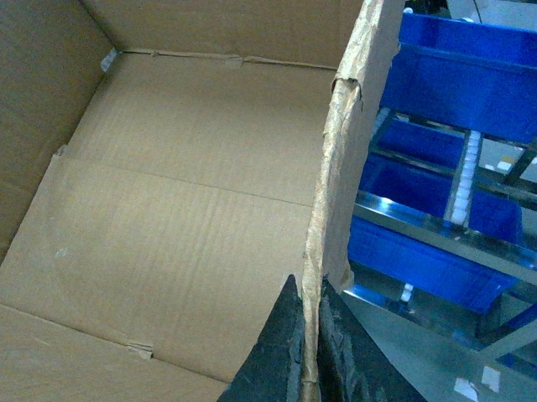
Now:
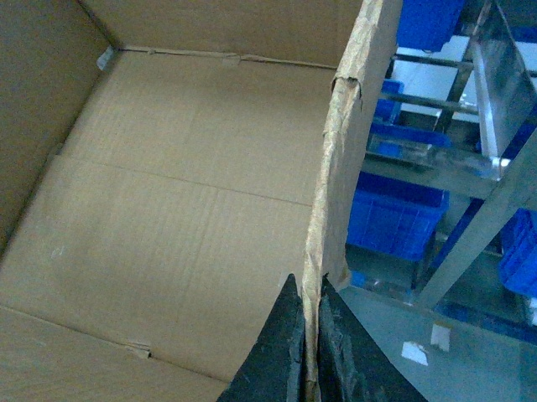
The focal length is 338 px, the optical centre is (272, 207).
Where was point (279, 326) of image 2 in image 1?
on the gripper
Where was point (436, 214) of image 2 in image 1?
[509, 281]
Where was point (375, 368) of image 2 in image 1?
on the gripper
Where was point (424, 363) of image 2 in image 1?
[475, 399]
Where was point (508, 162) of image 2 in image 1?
out of view
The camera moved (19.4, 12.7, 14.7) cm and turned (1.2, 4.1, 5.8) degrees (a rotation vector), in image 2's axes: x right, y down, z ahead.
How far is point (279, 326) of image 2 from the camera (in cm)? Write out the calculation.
Match in image 1: it moves with the camera, so can't triangulate
Estimated depth ≈ 7.6 cm
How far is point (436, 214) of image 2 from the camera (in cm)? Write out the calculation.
Match in image 1: (509, 281)
Lens distortion: small
Corrected for the turn = (509, 281) rotated by (-1.2, -4.1, -5.8) degrees = (482, 263)
Shift in y = 263 − 214 = 49 px
Pixels from centre = 263 − 207 = 56 px
Depth = (focal length × move down − pixels from centre × move ahead) / shift = (338 × 12.7 − 56 × 14.7) / 49 = (4292.6 − 823.2) / 49 = 3469.4 / 49 = 70.8 cm
